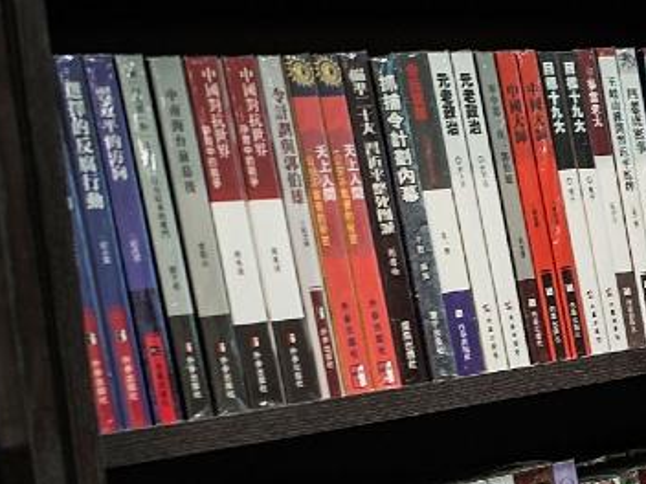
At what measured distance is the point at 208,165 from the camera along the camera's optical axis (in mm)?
1171

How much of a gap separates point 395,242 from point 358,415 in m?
0.15

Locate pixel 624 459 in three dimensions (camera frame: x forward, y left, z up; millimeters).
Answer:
(1403, -275, -199)

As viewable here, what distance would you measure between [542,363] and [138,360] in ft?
1.13

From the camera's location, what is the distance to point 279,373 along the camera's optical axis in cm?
118

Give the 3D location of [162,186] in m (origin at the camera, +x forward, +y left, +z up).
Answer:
(1.15, 0.11, 0.04)

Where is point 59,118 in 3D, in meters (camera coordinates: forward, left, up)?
(1.08, 0.17, 0.08)

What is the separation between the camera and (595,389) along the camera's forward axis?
1.65 m

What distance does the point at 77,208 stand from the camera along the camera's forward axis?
1109 mm

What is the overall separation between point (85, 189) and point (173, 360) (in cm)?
13

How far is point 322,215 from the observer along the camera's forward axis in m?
1.21

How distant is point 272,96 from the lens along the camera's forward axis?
121 centimetres

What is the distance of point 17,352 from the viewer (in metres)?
1.02

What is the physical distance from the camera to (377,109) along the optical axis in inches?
49.4

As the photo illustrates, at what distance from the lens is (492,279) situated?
1.28 meters
